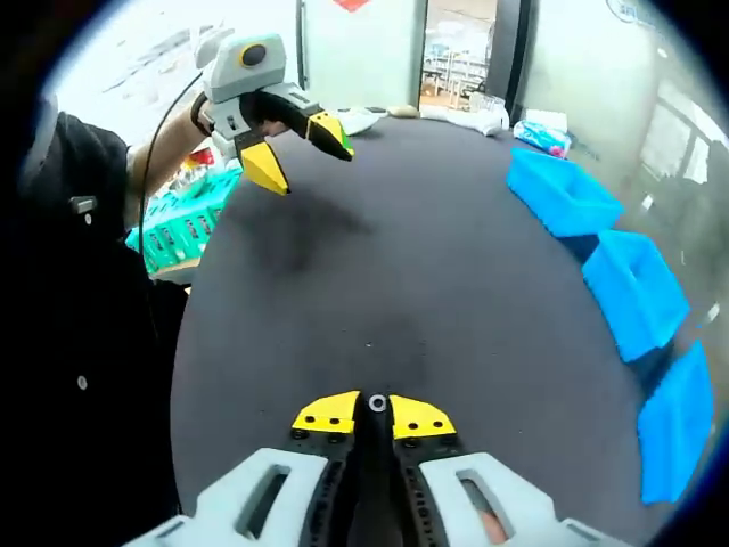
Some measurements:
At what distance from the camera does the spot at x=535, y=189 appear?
Roughly 21.6 centimeters.
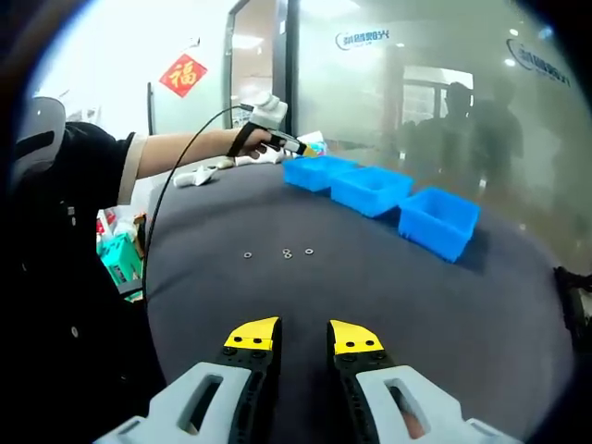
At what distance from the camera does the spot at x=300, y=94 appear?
Roughly 78.1 centimeters.
